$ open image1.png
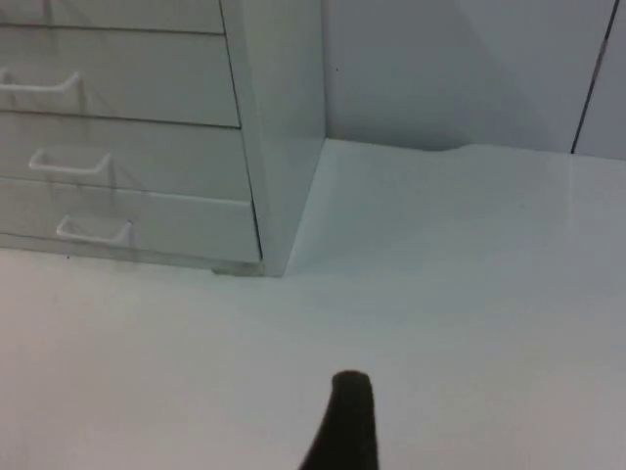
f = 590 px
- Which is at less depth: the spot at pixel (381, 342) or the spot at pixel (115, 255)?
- The spot at pixel (381, 342).
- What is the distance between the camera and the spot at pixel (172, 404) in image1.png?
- 0.495 m.
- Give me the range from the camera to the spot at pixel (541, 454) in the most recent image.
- 0.447 m.
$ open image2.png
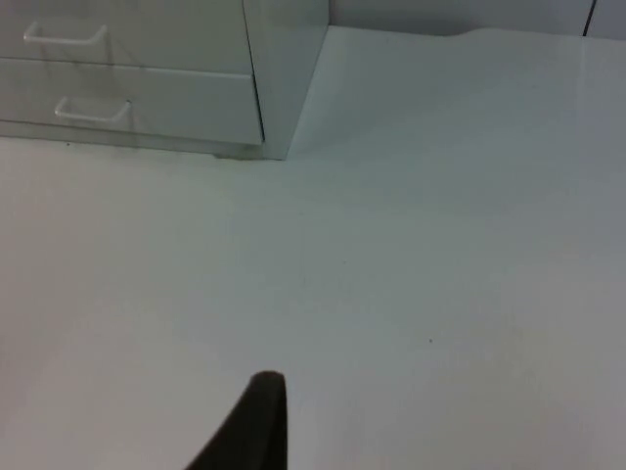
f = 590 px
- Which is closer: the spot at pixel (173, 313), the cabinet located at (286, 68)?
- The spot at pixel (173, 313).
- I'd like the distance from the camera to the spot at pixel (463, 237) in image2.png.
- 0.509 m.
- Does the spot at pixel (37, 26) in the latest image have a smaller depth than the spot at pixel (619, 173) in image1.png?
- Yes.
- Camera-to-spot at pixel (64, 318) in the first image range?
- 0.569 m.
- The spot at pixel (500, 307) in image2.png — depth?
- 0.460 m.
